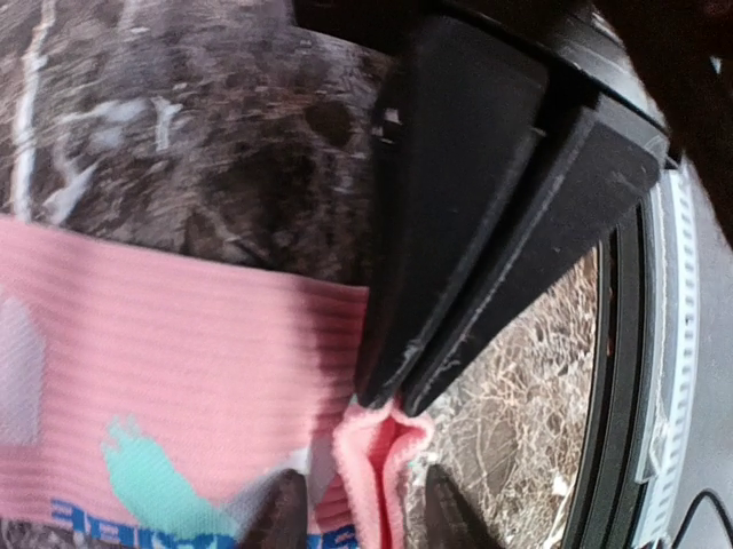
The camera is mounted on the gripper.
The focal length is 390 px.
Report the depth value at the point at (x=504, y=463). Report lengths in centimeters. Approximately 12.9 cm.
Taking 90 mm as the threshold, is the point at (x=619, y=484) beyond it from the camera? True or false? True.
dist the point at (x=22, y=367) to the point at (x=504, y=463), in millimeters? approx 159 mm
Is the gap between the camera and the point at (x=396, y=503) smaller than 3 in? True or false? False.
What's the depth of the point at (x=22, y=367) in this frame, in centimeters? The depth is 7.4 cm.
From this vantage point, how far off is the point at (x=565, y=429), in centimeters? 14.1 cm from the camera.
